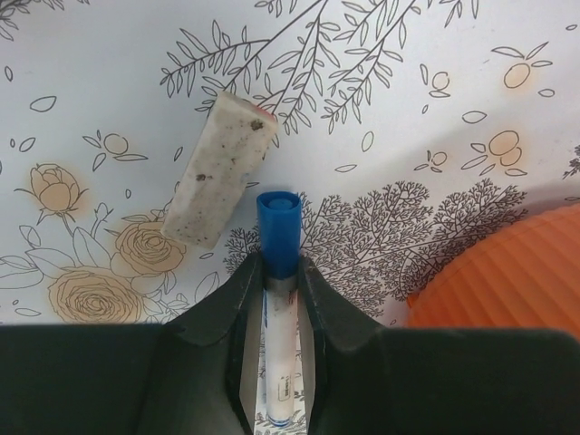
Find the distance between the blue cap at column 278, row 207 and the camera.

0.13 m.

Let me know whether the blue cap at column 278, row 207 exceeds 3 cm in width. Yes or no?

No.

